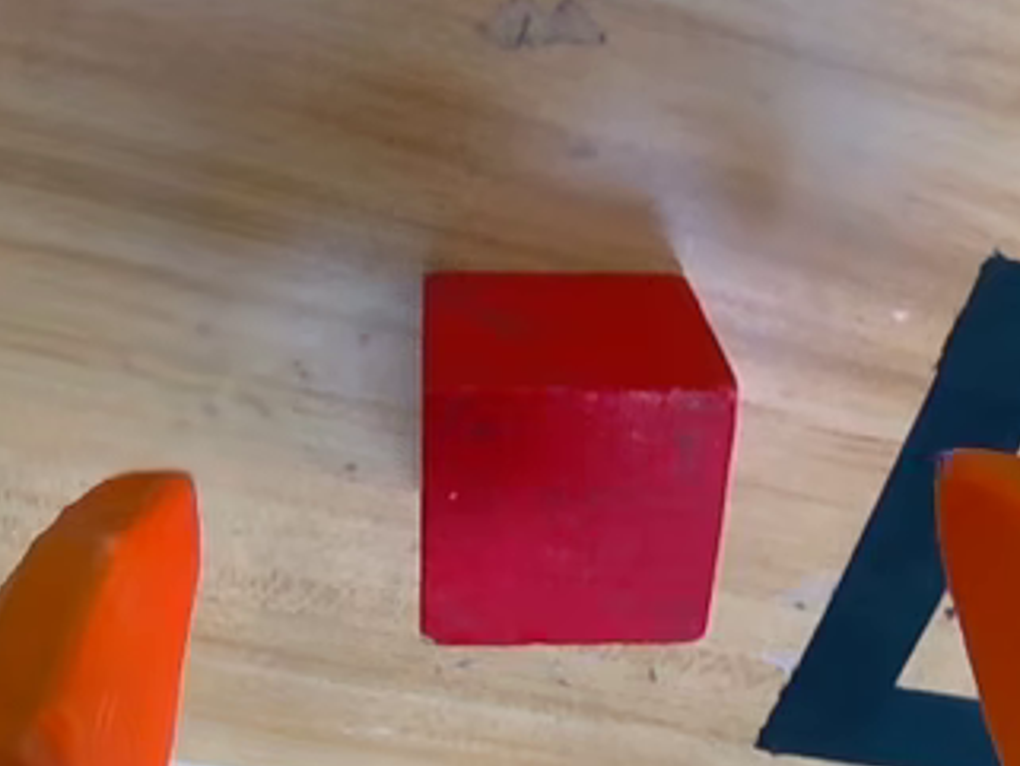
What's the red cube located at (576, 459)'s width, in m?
I'd put it at 0.040 m.

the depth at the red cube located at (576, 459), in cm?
16.0 cm from the camera.

